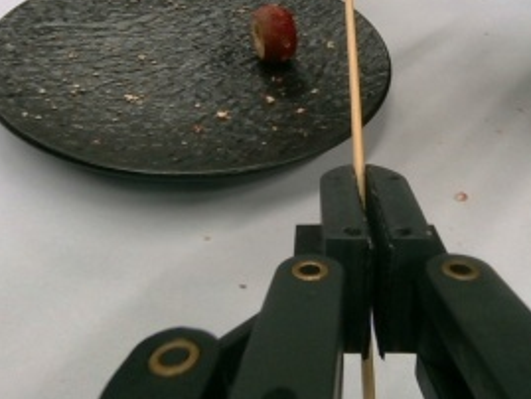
Looking at the red fruit slice at x=273, y=32, how wide is it?
About 24 mm.

The red fruit slice at x=273, y=32 — depth?
The camera is 232 mm from the red fruit slice at x=273, y=32.

Tell me the distance from the viewpoint to the round black slate plate at x=123, y=76.
Around 223 mm.

distance from the red fruit slice at x=273, y=32 to the round black slate plate at x=123, y=76?
It's about 82 mm.

